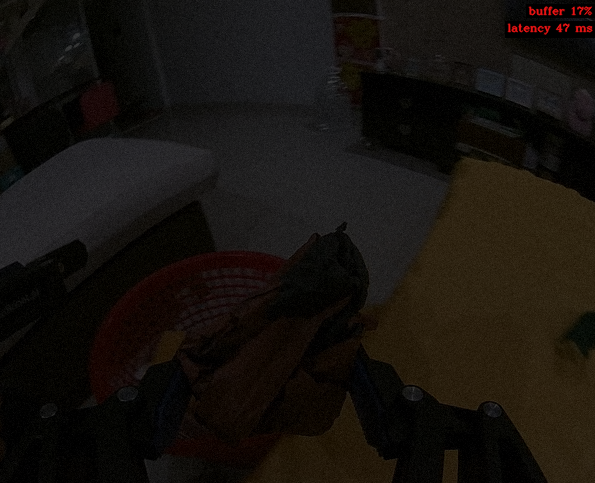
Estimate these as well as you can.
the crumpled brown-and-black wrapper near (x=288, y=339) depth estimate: 87 mm
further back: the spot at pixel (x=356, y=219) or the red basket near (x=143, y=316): The spot at pixel (x=356, y=219)
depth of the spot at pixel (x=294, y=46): 1803 mm
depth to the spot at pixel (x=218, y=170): 537 mm
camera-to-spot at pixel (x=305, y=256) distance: 103 mm
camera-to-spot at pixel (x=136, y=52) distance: 2822 mm
